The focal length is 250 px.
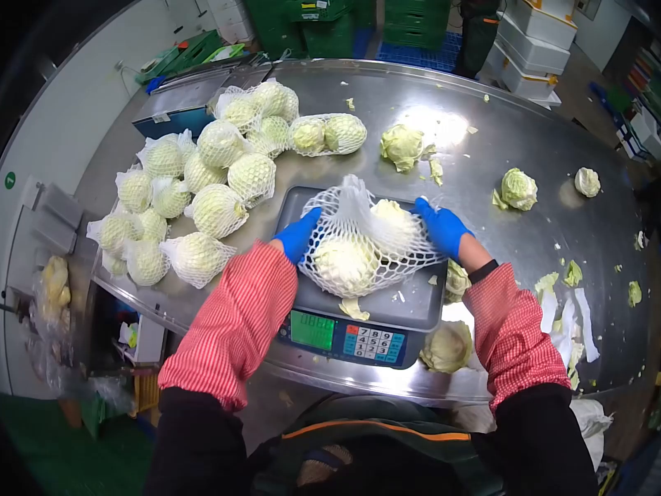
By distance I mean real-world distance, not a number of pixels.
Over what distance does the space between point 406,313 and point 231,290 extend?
29.0 cm

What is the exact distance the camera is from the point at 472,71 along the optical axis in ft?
4.07

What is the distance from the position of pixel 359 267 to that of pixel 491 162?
578 mm

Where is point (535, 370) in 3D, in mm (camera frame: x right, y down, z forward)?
(243, 146, 201)

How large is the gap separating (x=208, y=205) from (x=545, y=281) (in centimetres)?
86.9

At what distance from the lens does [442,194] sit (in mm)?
607

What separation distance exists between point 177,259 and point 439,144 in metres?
0.78

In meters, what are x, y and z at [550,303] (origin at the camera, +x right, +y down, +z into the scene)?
(0.525, 0.130, 0.426)

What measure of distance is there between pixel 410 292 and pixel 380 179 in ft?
1.15

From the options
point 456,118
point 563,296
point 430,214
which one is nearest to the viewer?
point 430,214

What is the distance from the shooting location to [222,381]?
0.25m

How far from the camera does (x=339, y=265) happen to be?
14.14 inches

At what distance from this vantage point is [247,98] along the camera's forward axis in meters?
0.59

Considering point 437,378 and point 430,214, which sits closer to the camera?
point 430,214

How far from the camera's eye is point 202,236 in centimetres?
56.4

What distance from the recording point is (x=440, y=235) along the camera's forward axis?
1.117ft

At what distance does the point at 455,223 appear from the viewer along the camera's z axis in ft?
1.11

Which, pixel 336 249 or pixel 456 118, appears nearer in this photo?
pixel 336 249

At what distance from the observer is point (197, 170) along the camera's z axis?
614 millimetres

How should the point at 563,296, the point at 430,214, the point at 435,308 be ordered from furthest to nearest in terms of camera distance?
the point at 563,296, the point at 435,308, the point at 430,214

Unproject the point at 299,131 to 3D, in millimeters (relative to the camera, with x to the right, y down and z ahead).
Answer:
(-84, -302, 609)

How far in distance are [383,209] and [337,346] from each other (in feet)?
0.94
